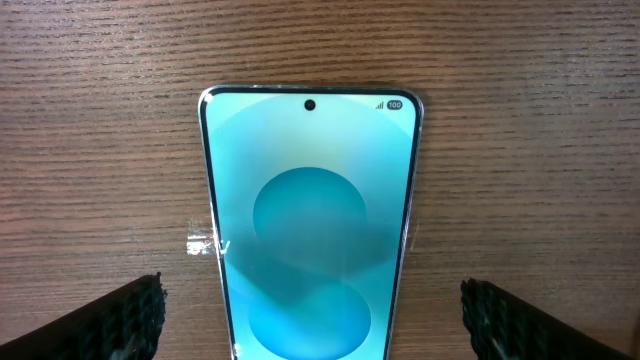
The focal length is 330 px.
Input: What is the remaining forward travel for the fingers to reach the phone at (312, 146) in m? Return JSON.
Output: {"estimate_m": 0.031}
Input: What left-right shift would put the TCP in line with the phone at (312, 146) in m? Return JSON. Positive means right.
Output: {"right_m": -0.002}
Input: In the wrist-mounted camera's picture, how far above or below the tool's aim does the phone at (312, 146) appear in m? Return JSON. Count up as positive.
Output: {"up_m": 0.035}
